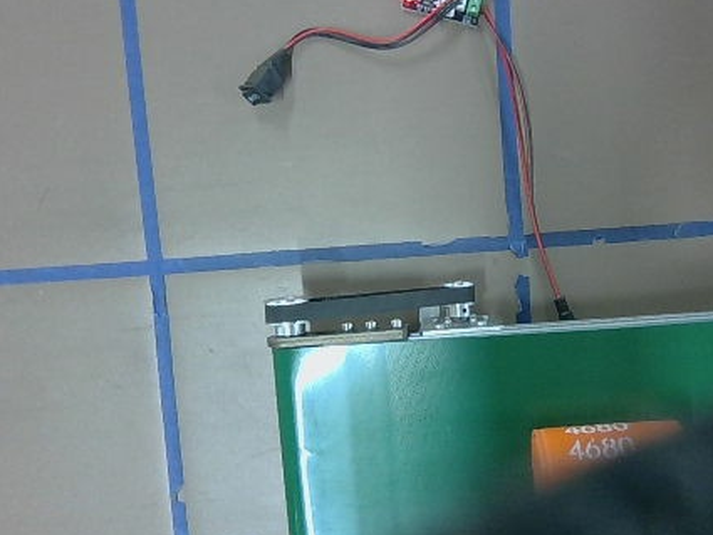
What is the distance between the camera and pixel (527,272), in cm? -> 50.4
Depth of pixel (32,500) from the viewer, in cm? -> 56.8
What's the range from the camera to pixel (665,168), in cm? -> 48.7
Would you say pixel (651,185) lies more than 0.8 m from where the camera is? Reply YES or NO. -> NO
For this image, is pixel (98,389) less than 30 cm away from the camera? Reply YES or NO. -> NO
